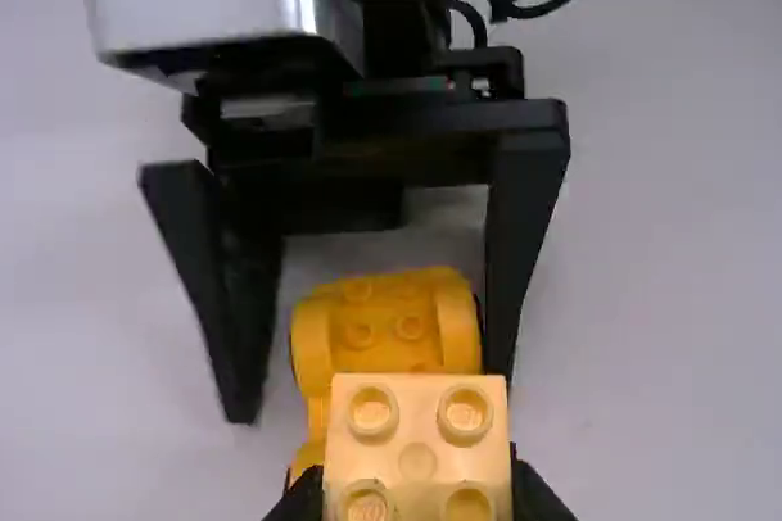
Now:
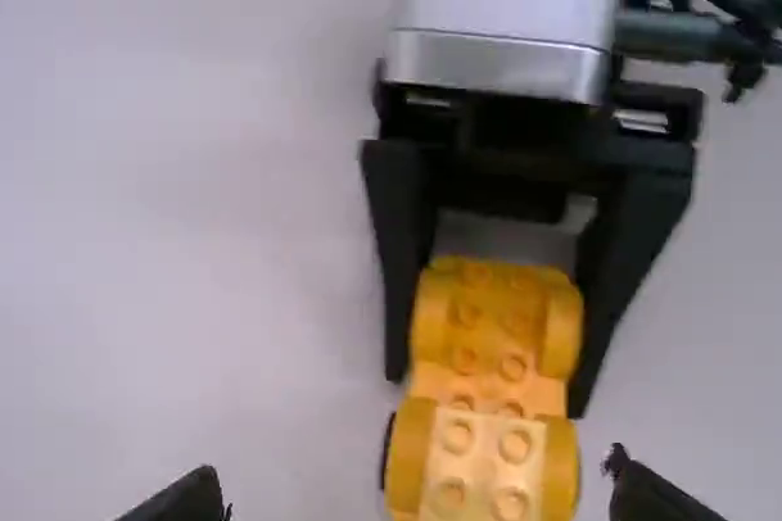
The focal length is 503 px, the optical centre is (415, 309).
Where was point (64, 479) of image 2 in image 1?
out of view
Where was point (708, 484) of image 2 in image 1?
[683, 484]
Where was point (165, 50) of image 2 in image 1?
[25, 145]
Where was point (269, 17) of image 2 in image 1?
[136, 94]
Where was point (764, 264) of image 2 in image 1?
[683, 237]
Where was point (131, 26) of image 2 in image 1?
out of view
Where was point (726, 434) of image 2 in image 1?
[688, 423]
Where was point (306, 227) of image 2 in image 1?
hidden
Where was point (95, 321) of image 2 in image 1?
out of view
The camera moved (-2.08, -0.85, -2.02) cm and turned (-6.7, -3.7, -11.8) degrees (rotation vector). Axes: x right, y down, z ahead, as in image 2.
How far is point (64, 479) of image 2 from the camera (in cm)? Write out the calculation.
Same point in image 1: out of view, so can't triangulate
Depth ≈ 17.9 cm
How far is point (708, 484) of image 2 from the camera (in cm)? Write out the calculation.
Same point in image 1: (683, 484)
Lens distortion: small
With the camera's turn undone = (683, 484) rotated by (6.7, 3.7, 11.8) degrees = (678, 479)
Disparity in x = 678 - 708 = -30 px
Pixels from centre = 678 - 415 = 263 px
Depth = (focal length * move right - pixels from centre * move ahead) / disparity = (503 * (-2.08) - 263 * (-2.02)) / (-30) = (-1046.24 - (-531.26)) / (-30) = -514.98 / (-30) = 17.2 cm
